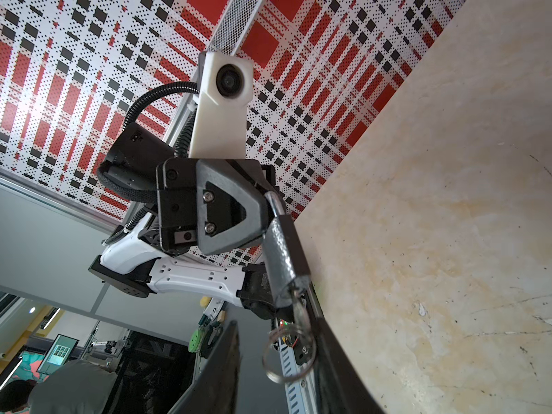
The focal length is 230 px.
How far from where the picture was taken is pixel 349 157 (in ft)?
2.08

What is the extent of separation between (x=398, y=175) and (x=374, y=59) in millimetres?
347

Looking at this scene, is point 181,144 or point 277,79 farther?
point 277,79

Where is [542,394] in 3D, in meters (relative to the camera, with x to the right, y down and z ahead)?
(0.237, 0.156, 0.211)

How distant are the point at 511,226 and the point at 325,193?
1.328 ft

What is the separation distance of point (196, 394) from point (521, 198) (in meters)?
0.40

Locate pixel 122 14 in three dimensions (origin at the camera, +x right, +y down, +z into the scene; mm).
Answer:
(-337, -398, 498)

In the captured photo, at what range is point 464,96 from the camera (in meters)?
0.42

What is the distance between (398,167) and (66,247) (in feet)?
3.15

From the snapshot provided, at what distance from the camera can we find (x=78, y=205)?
66.7cm

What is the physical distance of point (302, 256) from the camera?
3.95 inches

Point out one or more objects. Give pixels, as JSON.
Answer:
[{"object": "key ring", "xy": [291, 358]}]

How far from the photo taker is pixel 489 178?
326 millimetres

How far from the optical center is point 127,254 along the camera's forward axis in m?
0.39

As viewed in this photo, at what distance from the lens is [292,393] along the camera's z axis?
43.2cm

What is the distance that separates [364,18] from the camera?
1.877ft

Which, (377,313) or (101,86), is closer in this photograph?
(377,313)

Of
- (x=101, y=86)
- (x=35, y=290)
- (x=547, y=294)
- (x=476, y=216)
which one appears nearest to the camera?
(x=547, y=294)
